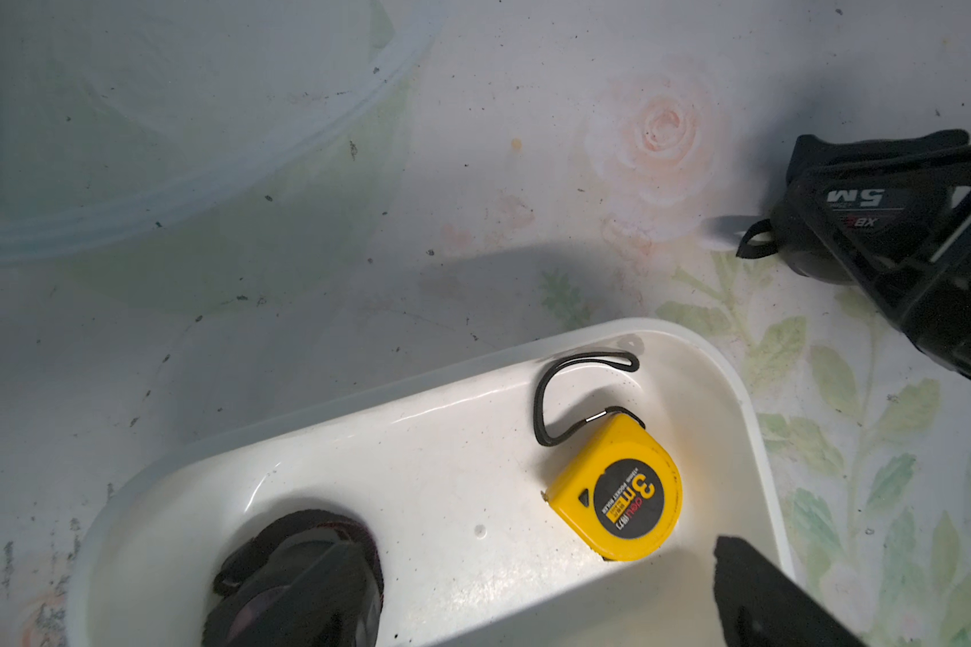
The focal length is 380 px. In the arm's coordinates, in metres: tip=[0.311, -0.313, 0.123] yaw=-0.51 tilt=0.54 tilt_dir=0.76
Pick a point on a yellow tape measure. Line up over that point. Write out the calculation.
Yellow tape measure: pixel (616, 493)
Spot straight below the gripper: (501, 442)
Error right in the image ≈ 0.053 m
Error up in the image ≈ -0.019 m
Image right, in the arm's axes = (cos(yaw), sin(yaw)) = (cos(-0.51), sin(-0.51)) = (0.873, -0.488)
Image up, in the arm's axes = (-sin(yaw), cos(yaw)) = (0.488, 0.873)
Move = error right * image right + error up * image up = 0.053 * (0.873, -0.488) + (-0.019) * (0.488, 0.873) = (0.037, -0.042) m
Goal = tip + move = (0.311, -0.313) + (0.037, -0.042) = (0.348, -0.355) m
Length of the move = sqrt(0.037^2 + (-0.042)^2) = 0.056 m
Already lined up (within 0.02 m)? 0.056 >= 0.02, so no
